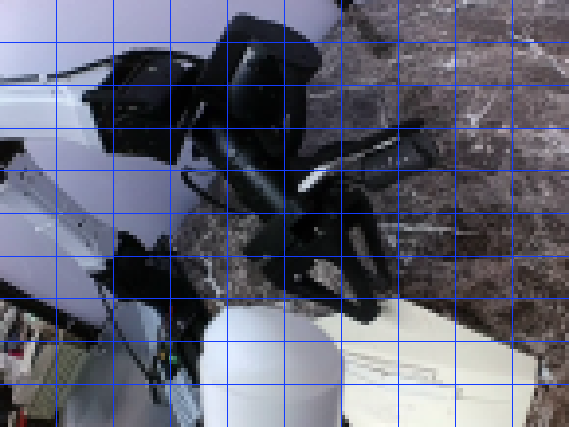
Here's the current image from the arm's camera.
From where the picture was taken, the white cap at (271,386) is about 5.6 centimetres away.
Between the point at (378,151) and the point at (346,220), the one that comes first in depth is the point at (378,151).
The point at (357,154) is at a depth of 23.6 centimetres.
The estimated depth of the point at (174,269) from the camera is 58.9 centimetres.
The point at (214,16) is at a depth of 65.7 centimetres.
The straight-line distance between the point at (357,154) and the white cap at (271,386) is 20.0 centimetres.
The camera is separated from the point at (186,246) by 62.5 centimetres.
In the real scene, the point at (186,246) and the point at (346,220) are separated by 42.5 centimetres, point to point.
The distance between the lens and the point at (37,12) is 47.4 centimetres.
